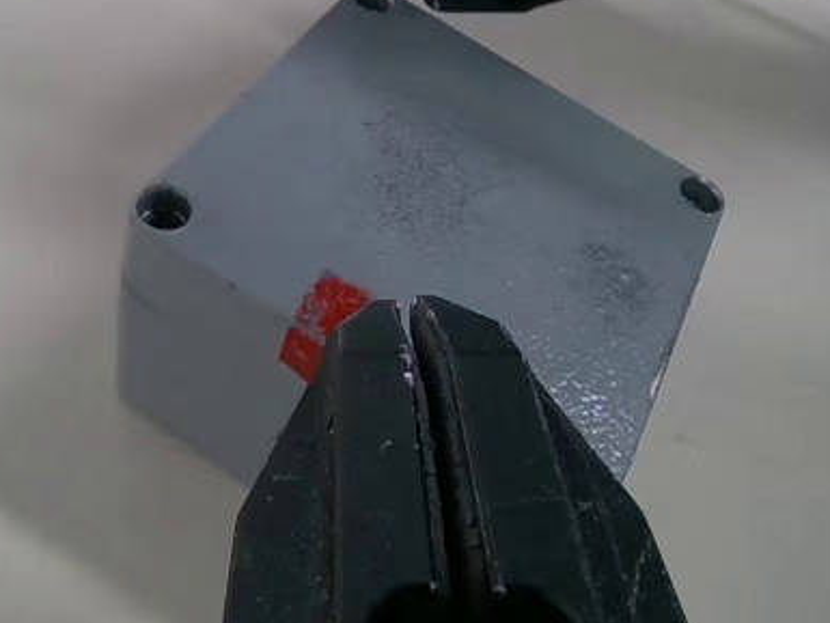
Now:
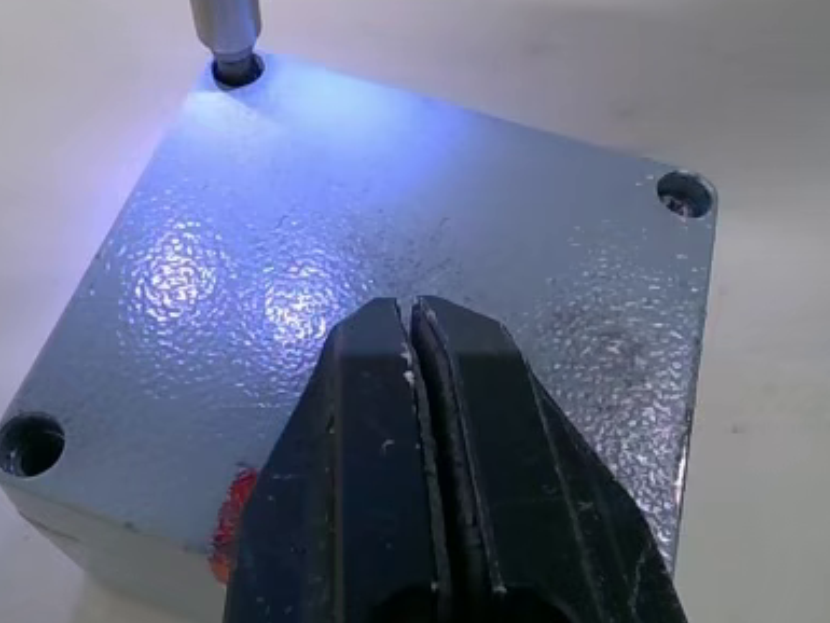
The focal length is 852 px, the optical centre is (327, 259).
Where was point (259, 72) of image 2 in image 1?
[389, 7]
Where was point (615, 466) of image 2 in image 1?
[610, 355]
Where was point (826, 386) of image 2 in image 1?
[759, 421]
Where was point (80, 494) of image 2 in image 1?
[199, 251]
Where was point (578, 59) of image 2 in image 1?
[615, 118]
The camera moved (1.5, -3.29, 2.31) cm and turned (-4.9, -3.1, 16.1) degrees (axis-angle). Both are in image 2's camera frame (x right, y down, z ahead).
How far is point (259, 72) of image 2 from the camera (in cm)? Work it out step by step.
Match in image 1: (389, 7)
Lens distortion: small
Without the rotation = (389, 7) rotated by (4.9, 3.1, -16.1) degrees = (352, -89)
Shift in y = -89 - 72 = -161 px
Pixels from centre = -89 - 259 = -348 px
Depth = (focal length * move down - pixels from centre * move ahead) / shift = (852 * (-3.29) - (-348) * 2.31) / (-161) = (-2803.08 - (-803.88)) / (-161) = -1999.2 / (-161) = 12.4 cm
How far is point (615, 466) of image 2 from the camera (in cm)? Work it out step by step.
Match in image 1: (610, 355)
Lens distortion: small
Without the rotation = (610, 355) rotated by (4.9, 3.1, -16.1) degrees = (667, 194)
Shift in y = 194 - 466 = -272 px
Pixels from centre = 194 - 259 = -65 px
Depth = (focal length * move down - pixels from centre * move ahead) / shift = (852 * (-3.29) - (-65) * 2.31) / (-272) = (-2803.08 - (-150.15)) / (-272) = -2652.93 / (-272) = 9.8 cm
